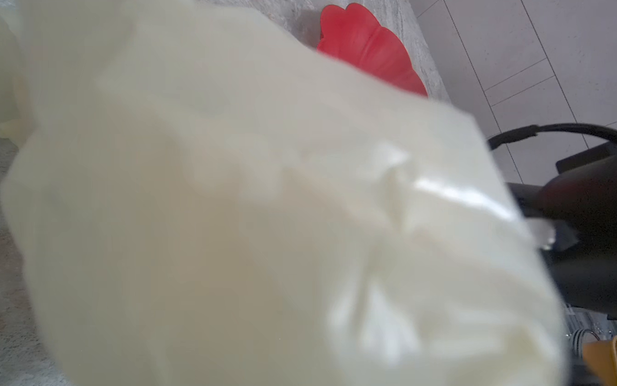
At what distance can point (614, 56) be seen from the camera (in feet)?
1.969

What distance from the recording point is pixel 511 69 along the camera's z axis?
706 millimetres

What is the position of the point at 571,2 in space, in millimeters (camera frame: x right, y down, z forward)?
(496, -338, 620)

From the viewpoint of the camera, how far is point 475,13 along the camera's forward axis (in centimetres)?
72.7

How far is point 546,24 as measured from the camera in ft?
2.136

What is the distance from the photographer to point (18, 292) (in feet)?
0.640

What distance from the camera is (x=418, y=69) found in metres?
0.664

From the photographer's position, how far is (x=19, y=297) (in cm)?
19.5

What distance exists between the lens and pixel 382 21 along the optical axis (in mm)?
617

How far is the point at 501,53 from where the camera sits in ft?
2.328
